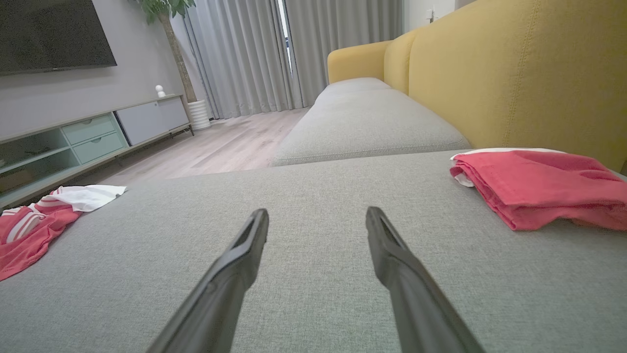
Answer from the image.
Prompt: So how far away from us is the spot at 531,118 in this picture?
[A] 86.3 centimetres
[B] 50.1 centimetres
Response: B

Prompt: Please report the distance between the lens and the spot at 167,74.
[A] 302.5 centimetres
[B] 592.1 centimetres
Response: A

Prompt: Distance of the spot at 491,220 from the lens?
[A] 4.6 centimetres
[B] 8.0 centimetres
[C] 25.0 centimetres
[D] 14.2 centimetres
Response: C

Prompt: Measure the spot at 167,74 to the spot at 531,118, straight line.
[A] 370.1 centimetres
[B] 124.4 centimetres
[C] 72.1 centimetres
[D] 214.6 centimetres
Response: A

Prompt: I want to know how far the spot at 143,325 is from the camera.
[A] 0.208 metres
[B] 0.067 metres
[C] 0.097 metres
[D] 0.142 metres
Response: A

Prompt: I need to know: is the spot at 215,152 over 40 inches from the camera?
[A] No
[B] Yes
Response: B

